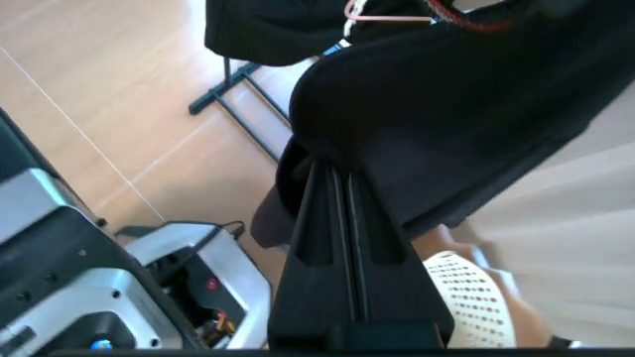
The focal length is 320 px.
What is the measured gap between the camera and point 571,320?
3.855 feet

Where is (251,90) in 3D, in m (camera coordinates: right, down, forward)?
(-0.263, -0.365, 1.348)

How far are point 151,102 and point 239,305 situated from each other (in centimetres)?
84.2

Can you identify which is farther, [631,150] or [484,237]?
[484,237]

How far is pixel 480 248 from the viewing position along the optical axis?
1.403 metres

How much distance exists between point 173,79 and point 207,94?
151 mm

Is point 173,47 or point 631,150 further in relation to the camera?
point 173,47

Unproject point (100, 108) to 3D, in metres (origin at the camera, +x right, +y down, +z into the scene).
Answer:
(-0.804, -0.260, 1.201)

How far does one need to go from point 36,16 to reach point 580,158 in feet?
6.088

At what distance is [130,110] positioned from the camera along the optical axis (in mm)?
1224

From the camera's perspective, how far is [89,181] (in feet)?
3.711

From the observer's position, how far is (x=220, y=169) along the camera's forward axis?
49.05 inches

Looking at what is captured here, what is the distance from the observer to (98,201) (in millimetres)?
1122

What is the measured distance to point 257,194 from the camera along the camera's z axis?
1.252 meters

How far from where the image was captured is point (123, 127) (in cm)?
120.3

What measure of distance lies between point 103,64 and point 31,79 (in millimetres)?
243

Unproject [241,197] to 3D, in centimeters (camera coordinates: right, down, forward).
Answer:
(-27.9, 7.7, 123.6)

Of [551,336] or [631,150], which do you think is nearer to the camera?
[631,150]

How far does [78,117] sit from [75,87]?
4.80 inches

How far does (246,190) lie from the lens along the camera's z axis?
1.246 m

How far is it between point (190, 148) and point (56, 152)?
1.489ft
